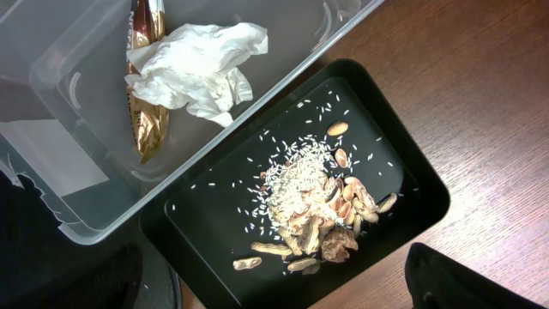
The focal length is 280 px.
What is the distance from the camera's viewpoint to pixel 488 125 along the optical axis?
29.9cm

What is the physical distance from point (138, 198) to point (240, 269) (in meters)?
0.14

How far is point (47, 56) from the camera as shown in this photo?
292 mm

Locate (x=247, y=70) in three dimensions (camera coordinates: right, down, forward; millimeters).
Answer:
(-26, -89, 297)

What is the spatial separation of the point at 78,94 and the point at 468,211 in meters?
0.46

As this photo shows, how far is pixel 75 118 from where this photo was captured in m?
0.31

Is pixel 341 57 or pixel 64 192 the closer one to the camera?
pixel 64 192

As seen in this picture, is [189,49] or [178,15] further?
[178,15]

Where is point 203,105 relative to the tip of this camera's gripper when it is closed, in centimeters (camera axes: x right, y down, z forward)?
(-5.9, -7.7, 14.5)

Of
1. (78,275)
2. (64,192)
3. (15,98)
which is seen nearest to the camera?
(78,275)

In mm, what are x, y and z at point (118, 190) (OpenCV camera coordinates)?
(-160, 39, 288)

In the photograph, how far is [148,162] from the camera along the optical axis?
1.017 feet

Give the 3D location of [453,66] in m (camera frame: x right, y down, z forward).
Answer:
(0.193, -0.093, 0.293)

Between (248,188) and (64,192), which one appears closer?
(64,192)

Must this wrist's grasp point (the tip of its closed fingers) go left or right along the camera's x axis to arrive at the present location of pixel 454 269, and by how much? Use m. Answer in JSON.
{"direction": "right", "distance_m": 0.048}

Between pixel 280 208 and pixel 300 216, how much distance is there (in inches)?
0.97

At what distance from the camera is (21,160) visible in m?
0.22

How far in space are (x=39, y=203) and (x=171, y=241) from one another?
0.537ft

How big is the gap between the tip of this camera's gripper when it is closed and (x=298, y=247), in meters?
0.23

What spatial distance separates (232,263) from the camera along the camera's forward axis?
1.066 feet

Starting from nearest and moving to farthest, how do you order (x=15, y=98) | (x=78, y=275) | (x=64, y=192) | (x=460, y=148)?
(x=78, y=275) < (x=64, y=192) < (x=15, y=98) < (x=460, y=148)

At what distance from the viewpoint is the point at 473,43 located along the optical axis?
0.29 metres

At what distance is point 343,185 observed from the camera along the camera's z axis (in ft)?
1.00

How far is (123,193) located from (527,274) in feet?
1.50

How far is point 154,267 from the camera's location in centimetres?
32.8

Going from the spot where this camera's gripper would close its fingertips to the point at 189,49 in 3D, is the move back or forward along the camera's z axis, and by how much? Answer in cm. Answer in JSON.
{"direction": "forward", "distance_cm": 15.1}

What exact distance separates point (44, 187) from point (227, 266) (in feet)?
0.65
